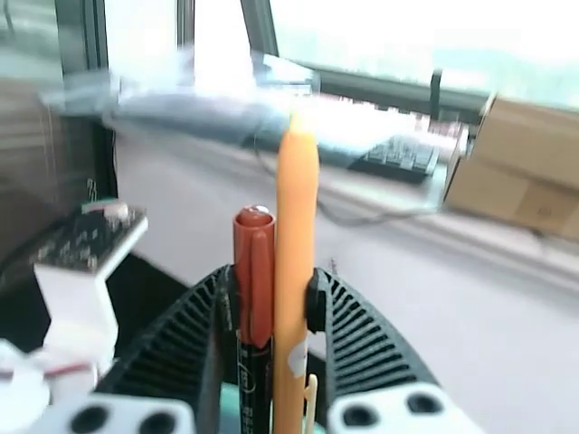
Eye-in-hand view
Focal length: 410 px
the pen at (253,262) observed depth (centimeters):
13
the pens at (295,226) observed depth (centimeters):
12
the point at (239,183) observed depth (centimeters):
56
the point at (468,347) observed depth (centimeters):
45
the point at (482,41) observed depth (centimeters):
73
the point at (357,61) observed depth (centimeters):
83
